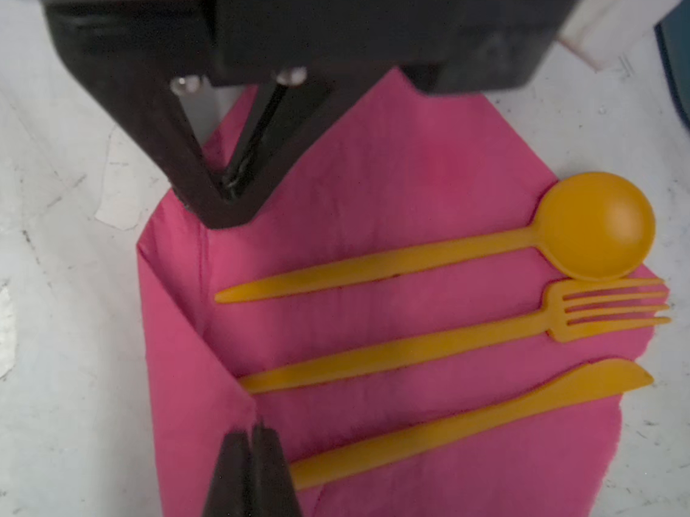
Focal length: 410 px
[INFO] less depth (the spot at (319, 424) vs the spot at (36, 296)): spot at (36, 296)
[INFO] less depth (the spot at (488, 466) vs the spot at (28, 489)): spot at (28, 489)
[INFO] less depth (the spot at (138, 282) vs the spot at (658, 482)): spot at (138, 282)
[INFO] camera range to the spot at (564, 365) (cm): 19.9
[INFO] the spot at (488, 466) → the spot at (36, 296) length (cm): 17.0
